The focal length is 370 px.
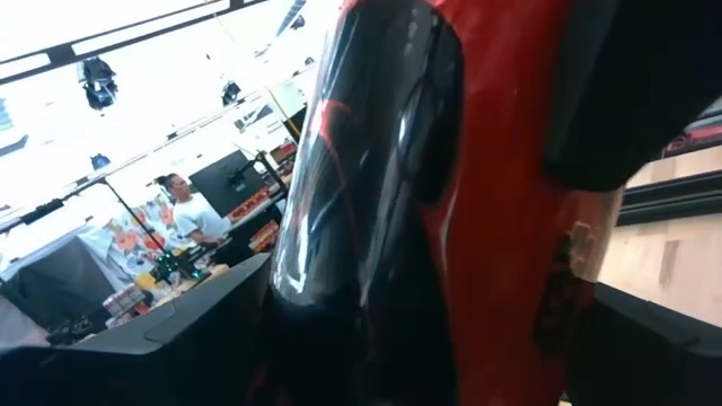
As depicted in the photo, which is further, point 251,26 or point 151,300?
point 251,26

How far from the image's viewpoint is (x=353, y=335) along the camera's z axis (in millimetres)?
61

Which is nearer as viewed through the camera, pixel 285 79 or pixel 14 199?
pixel 14 199

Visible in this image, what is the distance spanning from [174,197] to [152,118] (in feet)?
4.308

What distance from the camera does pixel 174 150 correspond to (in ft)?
13.164

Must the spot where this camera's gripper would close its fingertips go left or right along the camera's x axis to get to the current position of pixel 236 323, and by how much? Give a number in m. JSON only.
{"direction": "left", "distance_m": 0.038}

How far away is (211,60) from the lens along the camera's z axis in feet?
14.400

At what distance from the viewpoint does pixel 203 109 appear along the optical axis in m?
4.281

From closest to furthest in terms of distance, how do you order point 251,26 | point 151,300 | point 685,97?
point 685,97, point 151,300, point 251,26

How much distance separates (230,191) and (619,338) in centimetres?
326.1

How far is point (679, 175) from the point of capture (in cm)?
54.7

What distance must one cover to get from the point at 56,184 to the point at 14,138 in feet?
1.684

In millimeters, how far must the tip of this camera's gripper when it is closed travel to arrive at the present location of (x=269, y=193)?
3404

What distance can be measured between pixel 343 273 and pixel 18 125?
4.583 meters

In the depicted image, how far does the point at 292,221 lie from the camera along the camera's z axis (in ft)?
0.235

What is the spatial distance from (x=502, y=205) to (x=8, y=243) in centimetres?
415.9

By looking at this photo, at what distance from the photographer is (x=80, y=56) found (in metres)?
2.201

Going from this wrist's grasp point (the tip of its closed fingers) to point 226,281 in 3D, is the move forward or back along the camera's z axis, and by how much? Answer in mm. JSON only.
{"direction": "back", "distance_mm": 26}

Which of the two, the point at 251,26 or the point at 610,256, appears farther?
the point at 251,26

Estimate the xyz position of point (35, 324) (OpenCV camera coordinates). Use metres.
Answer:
(-2.684, 0.962, 2.954)

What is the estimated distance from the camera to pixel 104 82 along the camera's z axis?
12.304 ft

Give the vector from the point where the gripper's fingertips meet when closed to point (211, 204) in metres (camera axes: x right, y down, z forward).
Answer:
(-1.236, -0.034, 2.818)

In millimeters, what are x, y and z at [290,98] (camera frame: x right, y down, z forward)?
(-984, -1439, 4870)

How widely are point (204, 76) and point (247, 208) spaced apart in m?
2.157

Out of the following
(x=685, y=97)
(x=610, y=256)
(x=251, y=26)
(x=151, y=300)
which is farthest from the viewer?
(x=251, y=26)

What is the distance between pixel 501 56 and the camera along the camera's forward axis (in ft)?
0.168

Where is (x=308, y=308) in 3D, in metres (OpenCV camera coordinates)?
(-0.010, 0.018, 0.065)
